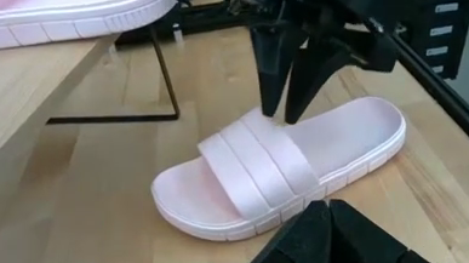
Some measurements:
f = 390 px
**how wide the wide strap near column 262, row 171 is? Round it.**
Roughly 7 cm.

